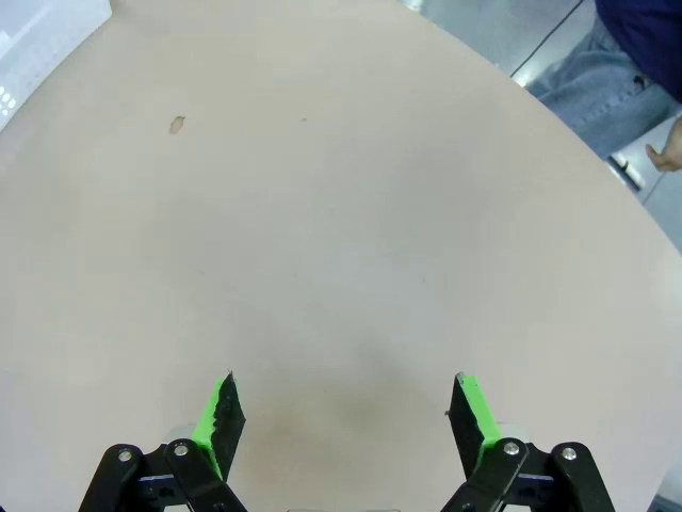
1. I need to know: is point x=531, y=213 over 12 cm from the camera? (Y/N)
Y
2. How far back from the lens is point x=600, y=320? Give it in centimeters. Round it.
28
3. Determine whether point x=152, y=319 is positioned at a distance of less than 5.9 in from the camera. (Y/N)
N
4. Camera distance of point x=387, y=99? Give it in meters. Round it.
0.29
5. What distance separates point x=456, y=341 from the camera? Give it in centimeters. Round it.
26
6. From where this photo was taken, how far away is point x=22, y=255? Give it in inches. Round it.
9
